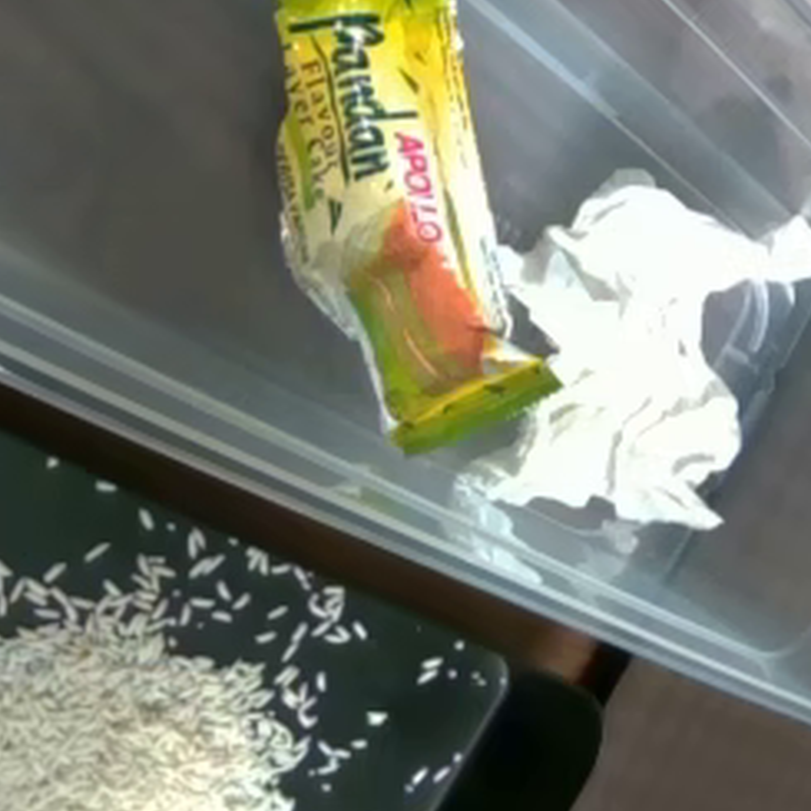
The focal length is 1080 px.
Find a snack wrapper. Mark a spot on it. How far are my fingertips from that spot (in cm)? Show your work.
Where the fingertips would meet: at (402, 790), depth ≈ 9.5 cm
Snack wrapper: at (379, 140), depth ≈ 25.8 cm
Forward = object depth - fingertip depth = 25.8 - 9.5 = 16.3 cm
Right of the fingertips ≈ -0.7 cm
Down from the fingertips ≈ -9.8 cm
Total distance = √(forward² + right² + down²) = √(16.3² + (-0.7)² + (-9.8)²) = 19.0 cm
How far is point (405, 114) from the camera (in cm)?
25.5
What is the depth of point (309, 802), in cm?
33.8
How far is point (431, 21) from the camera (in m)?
0.25
